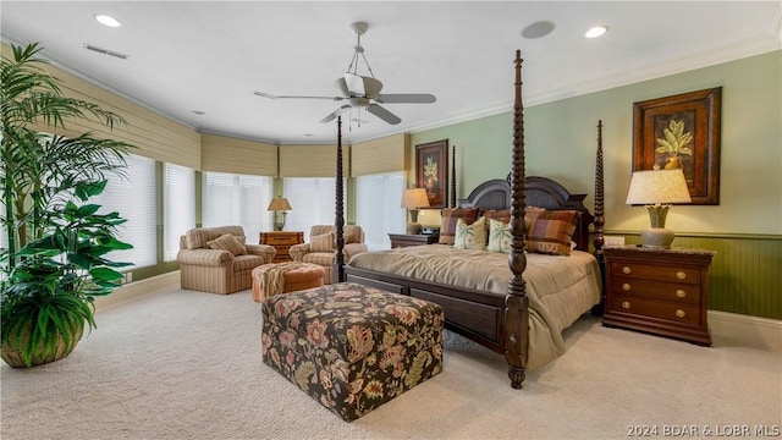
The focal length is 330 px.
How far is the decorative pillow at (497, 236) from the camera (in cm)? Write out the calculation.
Endpoints: (498, 220), (498, 252)
Real span ~ 35.5 cm
Span in the image = 252 - 220 = 32 px
Distance = focal length * real span / span in the image = 330 * 35.5 / 32 = 366.1 cm
